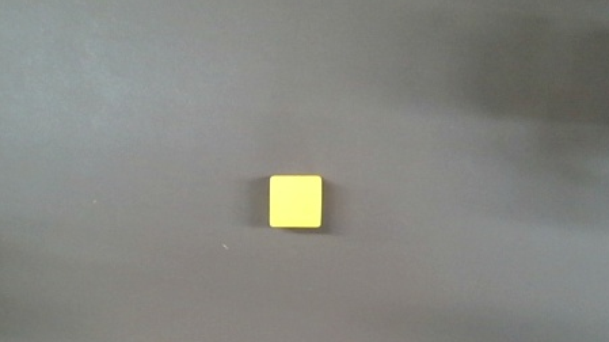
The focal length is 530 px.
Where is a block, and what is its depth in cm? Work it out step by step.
Pixel: (293, 193)
Endpoints: (270, 201), (322, 201)
Apparent size = 322 - 270 = 52 px
Actual size ~ 5.0 cm
Depth = focal length * actual size / apparent size = 530 * 5.0 / 52 = 51.0 cm
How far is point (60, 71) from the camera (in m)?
0.549
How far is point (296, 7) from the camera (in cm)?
52.3
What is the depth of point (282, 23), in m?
0.526
